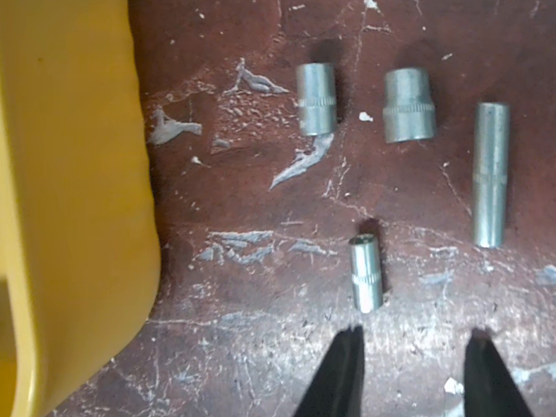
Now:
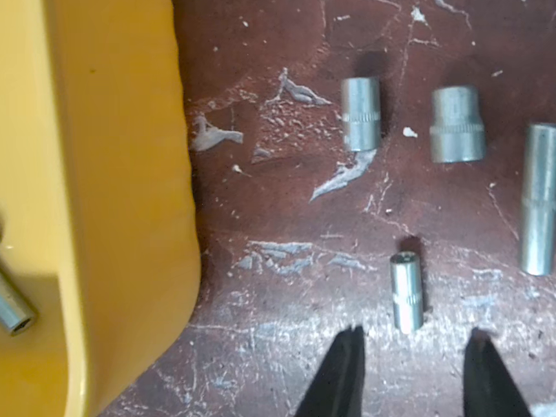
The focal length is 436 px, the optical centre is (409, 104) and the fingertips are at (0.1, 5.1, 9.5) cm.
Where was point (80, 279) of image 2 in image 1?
[30, 278]
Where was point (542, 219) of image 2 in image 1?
[492, 193]
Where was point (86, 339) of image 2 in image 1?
[36, 340]
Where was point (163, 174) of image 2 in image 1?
[119, 167]
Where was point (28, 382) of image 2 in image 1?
out of view
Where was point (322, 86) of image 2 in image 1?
[279, 75]
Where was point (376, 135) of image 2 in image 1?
[333, 120]
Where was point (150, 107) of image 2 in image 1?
[104, 98]
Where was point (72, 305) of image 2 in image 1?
[21, 306]
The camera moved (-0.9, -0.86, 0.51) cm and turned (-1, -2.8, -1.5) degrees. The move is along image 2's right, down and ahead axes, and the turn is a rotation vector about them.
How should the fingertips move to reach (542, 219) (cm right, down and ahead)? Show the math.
In image 1: (492, 193)
Lens distortion: small
With the camera's turn undone = (492, 193) rotated by (1, 2.8, 1.5) degrees = (512, 188)
Shift in y = 188 − 219 = -31 px
Pixels from centre = 188 − 104 = 84 px
Depth = (focal length × move down − pixels from centre × move ahead) / shift = (436 × (-0.86) − 84 × 0.51) / (-31) = (-374.96 − 42.84) / (-31) = -417.8 / (-31) = 13.5 cm
Right of the camera ≈ 4.1 cm
Down from the camera ≈ 3.3 cm
From the fingertips = (right, down, depth) − fingertips = (4.1, 3.3, 13.5) − (0.1, 5.1, 9.5) = (4.0, -1.8, 4.0) cm
If I closed now, would that point be between the fingertips? no
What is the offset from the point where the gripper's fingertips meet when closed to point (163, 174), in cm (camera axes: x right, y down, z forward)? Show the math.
In image 1: (119, 167)
Lens distortion: small
With the camera's turn undone = (119, 167) rotated by (1, 2.8, 1.5) degrees = (148, 150)
Shift in y = 150 − 174 = -24 px
Pixels from centre = 150 − 104 = 46 px
Depth = (focal length × move down − pixels from centre × move ahead) / shift = (436 × (-0.86) − 46 × 0.51) / (-24) = (-374.96 − 23.46) / (-24) = -398.42 / (-24) = 16.6 cm
Right of the camera ≈ -9.4 cm
Down from the camera ≈ 2.5 cm
From the fingertips = (right, down, depth) − fingertips = (-9.4, 2.5, 16.6) − (0.1, 5.1, 9.5) = (-9.5, -2.6, 7.1) cm
If I closed now, would that point be between the fingertips? no
